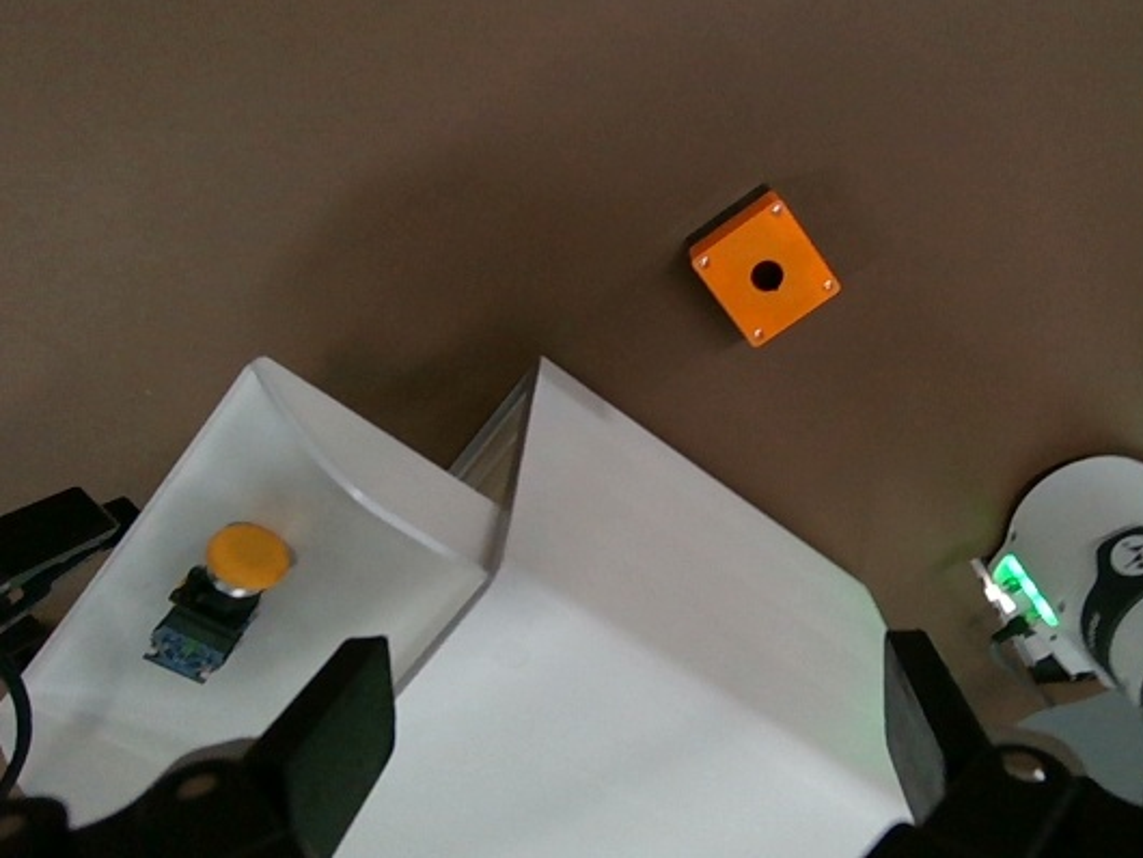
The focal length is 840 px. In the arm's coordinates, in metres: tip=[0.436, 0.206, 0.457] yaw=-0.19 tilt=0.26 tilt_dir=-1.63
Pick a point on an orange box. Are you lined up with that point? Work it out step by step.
Orange box: at (755, 259)
Spot straight below the gripper: (649, 190)
Gap right in the picture ≈ 0.070 m
Gap up in the picture ≈ -0.036 m
Picture right, in the arm's axes = (cos(yaw), sin(yaw)) = (cos(-0.19), sin(-0.19)) = (0.982, -0.189)
Picture up, in the arm's axes = (-sin(yaw), cos(yaw)) = (0.189, 0.982)
Move = gap right × picture right + gap up × picture up = 0.070 × (0.982, -0.189) + (-0.036) × (0.189, 0.982) = (0.062, -0.049) m
Target = tip + move = (0.436, 0.206) + (0.062, -0.049) = (0.498, 0.157) m
Distance to move = √(0.062² + (-0.049)²) = 0.079 m
Lined up (within 0.02 m)? 0.079 ≥ 0.02, so no
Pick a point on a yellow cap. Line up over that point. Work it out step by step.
Yellow cap: at (246, 557)
Spot straight below the gripper: (649, 190)
Gap right in the picture ≈ -0.192 m
Gap up in the picture ≈ -0.120 m
Picture right, in the arm's axes = (cos(yaw), sin(yaw)) = (cos(-0.19), sin(-0.19)) = (0.982, -0.189)
Picture up, in the arm's axes = (-sin(yaw), cos(yaw)) = (0.189, 0.982)
Move = gap right × picture right + gap up × picture up = -0.192 × (0.982, -0.189) + (-0.120) × (0.189, 0.982) = (-0.211, -0.082) m
Target = tip + move = (0.436, 0.206) + (-0.211, -0.082) = (0.225, 0.124) m
Distance to move = √((-0.211)² + (-0.082)²) = 0.226 m
Already lined up (within 0.02 m)? 0.226 ≥ 0.02, so no
